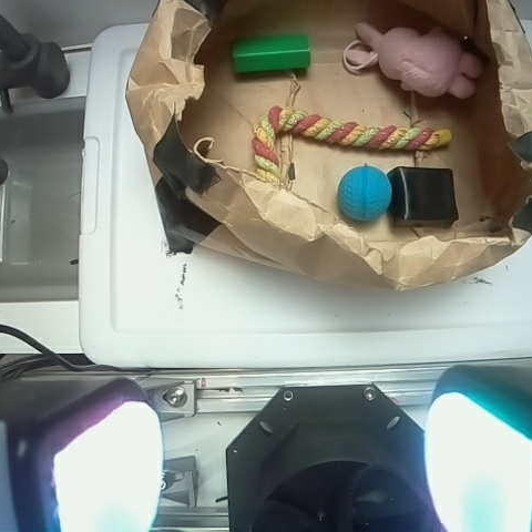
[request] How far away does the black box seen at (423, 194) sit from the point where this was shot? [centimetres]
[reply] Approximately 26.9 cm
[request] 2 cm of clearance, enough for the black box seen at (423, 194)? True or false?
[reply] False
